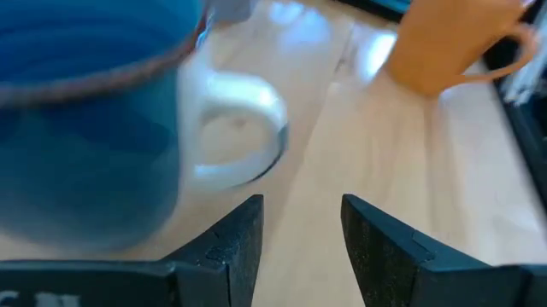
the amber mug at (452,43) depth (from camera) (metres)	0.240
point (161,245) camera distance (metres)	0.135
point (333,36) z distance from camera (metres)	0.336
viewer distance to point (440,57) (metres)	0.253
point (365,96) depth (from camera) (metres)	0.264
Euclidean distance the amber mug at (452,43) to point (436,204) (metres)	0.147
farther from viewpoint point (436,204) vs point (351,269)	point (436,204)
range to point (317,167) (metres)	0.191
